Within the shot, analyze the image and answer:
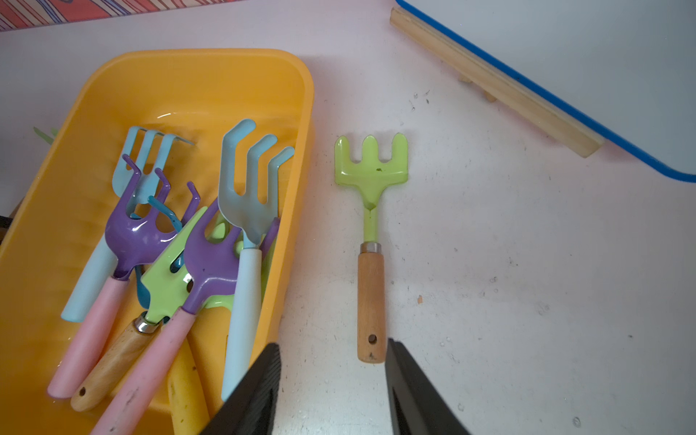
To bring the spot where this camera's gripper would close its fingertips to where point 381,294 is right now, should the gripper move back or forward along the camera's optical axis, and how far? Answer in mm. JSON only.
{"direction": "forward", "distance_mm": 103}

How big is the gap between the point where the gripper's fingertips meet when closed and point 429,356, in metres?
0.139

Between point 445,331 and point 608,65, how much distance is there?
0.686 ft

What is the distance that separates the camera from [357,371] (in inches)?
8.00

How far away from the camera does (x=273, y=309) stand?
6.68 inches

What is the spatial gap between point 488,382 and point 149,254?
0.320 metres

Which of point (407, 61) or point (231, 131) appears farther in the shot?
point (407, 61)

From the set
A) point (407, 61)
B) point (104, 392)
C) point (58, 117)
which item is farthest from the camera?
point (58, 117)

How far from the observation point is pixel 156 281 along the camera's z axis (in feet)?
0.763

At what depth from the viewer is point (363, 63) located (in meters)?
0.295

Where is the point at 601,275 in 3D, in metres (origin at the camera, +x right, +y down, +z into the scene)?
(0.215, 0.044, 0.197)

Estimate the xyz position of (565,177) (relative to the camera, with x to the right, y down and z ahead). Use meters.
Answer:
(0.209, -0.034, 0.222)

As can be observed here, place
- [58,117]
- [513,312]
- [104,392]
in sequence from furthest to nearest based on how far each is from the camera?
[58,117], [104,392], [513,312]

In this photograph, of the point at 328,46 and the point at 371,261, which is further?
the point at 328,46

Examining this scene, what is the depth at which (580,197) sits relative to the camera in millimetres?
216

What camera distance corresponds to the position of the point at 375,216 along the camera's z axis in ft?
0.733

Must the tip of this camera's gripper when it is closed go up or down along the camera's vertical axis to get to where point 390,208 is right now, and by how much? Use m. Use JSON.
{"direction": "up", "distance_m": 0.059}

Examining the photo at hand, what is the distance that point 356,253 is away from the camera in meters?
0.230

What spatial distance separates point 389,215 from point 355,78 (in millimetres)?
164

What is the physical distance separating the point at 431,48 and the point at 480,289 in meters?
0.221

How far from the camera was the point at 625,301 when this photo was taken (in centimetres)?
19.0

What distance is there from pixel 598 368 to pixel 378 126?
0.261 m

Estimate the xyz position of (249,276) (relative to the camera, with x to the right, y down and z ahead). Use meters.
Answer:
(-0.073, 0.046, 0.205)

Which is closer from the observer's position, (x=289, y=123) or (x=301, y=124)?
(x=301, y=124)

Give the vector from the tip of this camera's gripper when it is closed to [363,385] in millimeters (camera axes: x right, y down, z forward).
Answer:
(21, 78, 104)

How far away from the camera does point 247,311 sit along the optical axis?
0.196 m

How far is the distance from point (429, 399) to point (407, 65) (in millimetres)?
308
